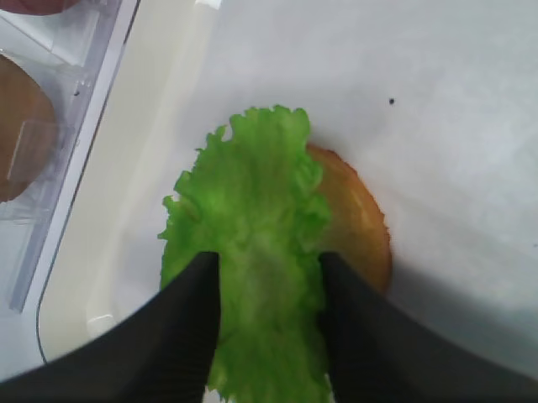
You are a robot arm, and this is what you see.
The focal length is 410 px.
<question>Along the approach vector, what's the offset from the TCP to the lettuce (cm)?</question>
<answer>1.4 cm</answer>
<question>Along the tool's up/down axis, how far is the lettuce from the gripper's pointing line (cm)?</question>
<answer>up by 1.6 cm</answer>
<question>how much do we shift the wrist sideways to center the fingers on the lettuce
[cm]</question>
<answer>left by 0.6 cm</answer>
